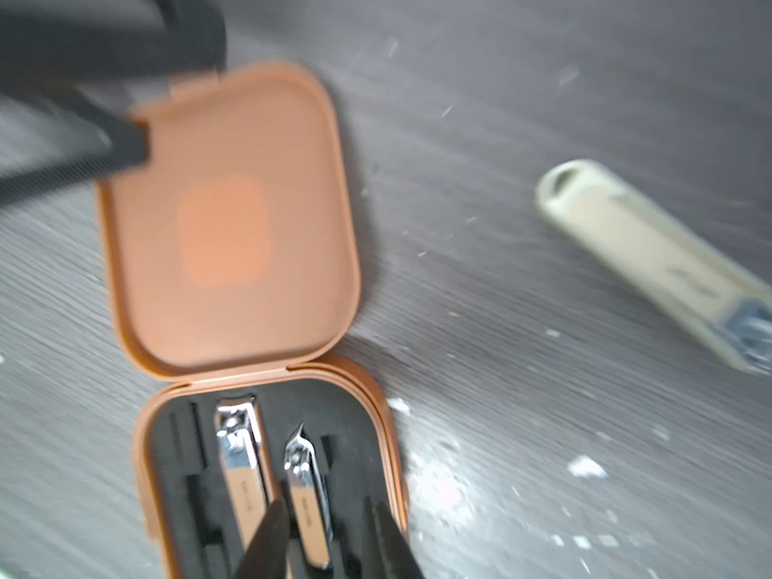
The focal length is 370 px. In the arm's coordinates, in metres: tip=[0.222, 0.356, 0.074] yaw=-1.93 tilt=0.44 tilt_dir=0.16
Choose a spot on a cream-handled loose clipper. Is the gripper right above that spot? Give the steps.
Cream-handled loose clipper: pixel (669, 270)
Spot straight below the gripper: (370, 436)
Offset right in the image ≈ 0.095 m
Offset up in the image ≈ 0.059 m
Image right, in the arm's axes = (cos(yaw), sin(yaw)) = (cos(-1.93), sin(-1.93)) = (-0.352, -0.936)
Image up, in the arm's axes = (-sin(yaw), cos(yaw)) = (0.936, -0.352)
Move = offset right × image right + offset up × image up = 0.095 × (-0.352, -0.936) + 0.059 × (0.936, -0.352) = (0.022, -0.110) m
Goal = tip + move = (0.222, 0.356) + (0.022, -0.110) = (0.244, 0.246) m
Distance to move = √(0.022² + (-0.110)²) = 0.112 m
Lined up (within 0.02 m)? 0.112 ≥ 0.02, so no
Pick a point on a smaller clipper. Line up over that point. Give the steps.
Smaller clipper: pixel (308, 497)
Spot straight below the gripper: (370, 436)
Offset right in the image ≈ -0.024 m
Offset up in the image ≈ -0.026 m
Image right, in the arm's axes = (cos(yaw), sin(yaw)) = (cos(-1.93), sin(-1.93)) = (-0.352, -0.936)
Image up, in the arm's axes = (-sin(yaw), cos(yaw)) = (0.936, -0.352)
Move = offset right × image right + offset up × image up = -0.024 × (-0.352, -0.936) + (-0.026) × (0.936, -0.352) = (-0.016, 0.032) m
Goal = tip + move = (0.222, 0.356) + (-0.016, 0.032) = (0.206, 0.388) m
Distance to move = √((-0.016)² + 0.032²) = 0.036 m
Lined up before the move (within 0.02 m)? 0.036 ≥ 0.02, so no
